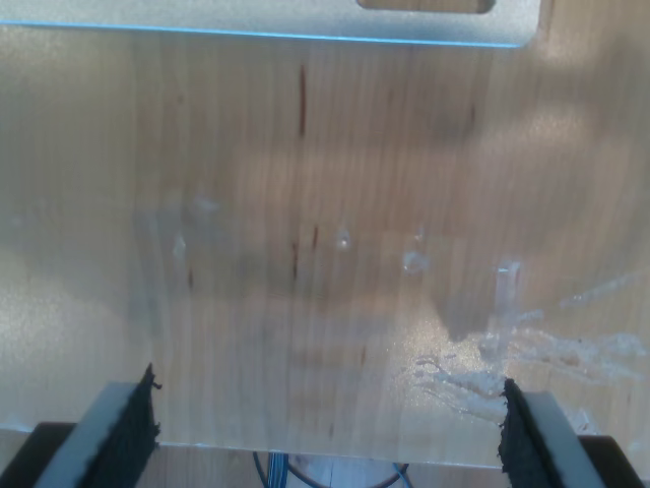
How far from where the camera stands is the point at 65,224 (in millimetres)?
154

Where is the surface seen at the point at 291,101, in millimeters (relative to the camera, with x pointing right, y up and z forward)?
(-9, 33, 144)

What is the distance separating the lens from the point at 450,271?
155 mm

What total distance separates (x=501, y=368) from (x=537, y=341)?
0.039 ft

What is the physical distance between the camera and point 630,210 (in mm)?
150

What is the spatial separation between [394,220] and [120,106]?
0.070 m

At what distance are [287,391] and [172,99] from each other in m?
0.080

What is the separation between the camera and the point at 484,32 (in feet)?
0.452

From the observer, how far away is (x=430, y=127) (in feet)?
0.477

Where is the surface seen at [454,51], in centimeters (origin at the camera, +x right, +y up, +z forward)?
(2.8, 4.3, 14.0)

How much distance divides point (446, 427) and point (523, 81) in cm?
9.0

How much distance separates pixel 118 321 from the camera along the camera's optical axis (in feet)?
0.527

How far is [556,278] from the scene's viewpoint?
0.155 m

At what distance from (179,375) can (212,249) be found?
1.43 inches

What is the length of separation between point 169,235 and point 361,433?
73mm

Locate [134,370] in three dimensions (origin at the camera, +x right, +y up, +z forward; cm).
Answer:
(-5.2, -3.4, 16.4)

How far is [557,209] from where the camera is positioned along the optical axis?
5.93 inches

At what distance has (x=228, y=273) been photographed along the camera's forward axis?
15.6cm
